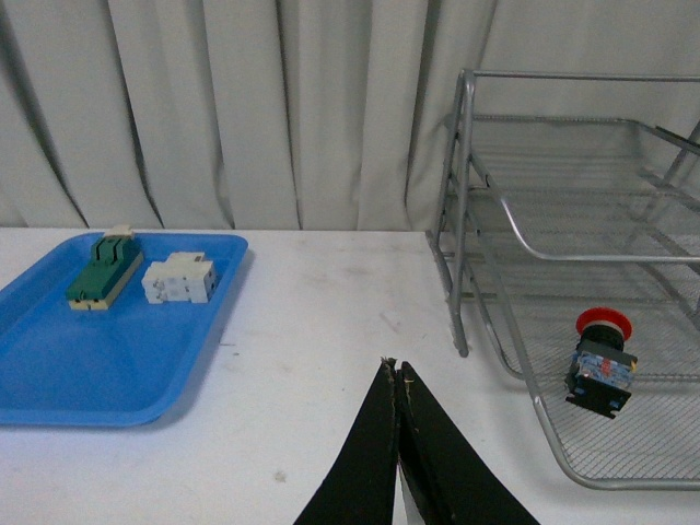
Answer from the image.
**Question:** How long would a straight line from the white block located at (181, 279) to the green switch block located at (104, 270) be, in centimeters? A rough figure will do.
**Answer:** Close to 11 centimeters.

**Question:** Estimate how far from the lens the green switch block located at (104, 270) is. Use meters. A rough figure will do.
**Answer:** Looks like 0.55 meters.

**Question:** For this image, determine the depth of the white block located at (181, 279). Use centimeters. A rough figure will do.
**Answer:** Close to 52 centimeters.

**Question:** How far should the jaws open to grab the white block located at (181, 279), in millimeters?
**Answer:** 84 millimeters wide.

